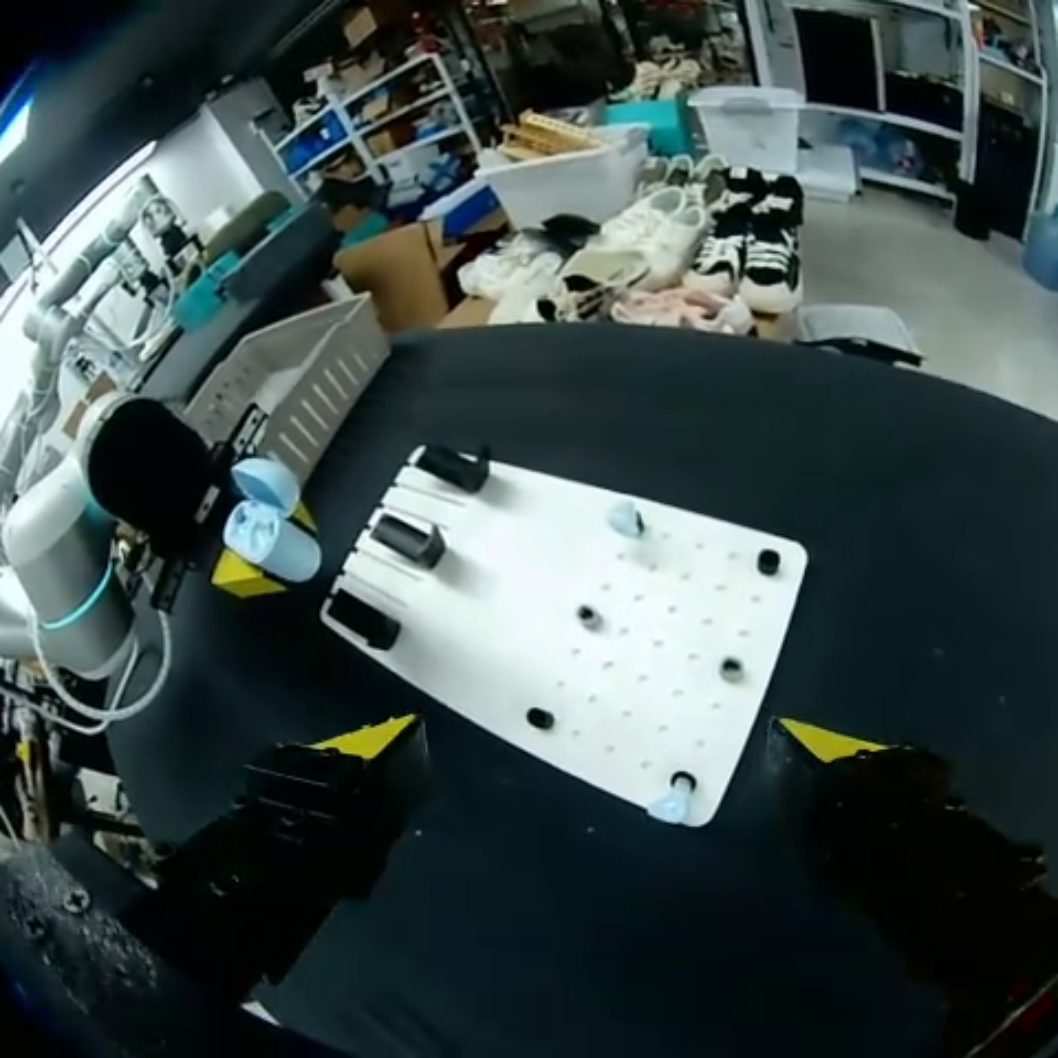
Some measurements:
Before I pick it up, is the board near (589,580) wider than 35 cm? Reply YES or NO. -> NO
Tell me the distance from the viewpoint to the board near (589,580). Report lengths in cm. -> approx. 26.5 cm
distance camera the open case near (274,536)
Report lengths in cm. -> approx. 15.3 cm
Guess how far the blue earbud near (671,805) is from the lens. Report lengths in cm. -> approx. 17.2 cm
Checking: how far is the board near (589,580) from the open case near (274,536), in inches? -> approx. 6.6 in
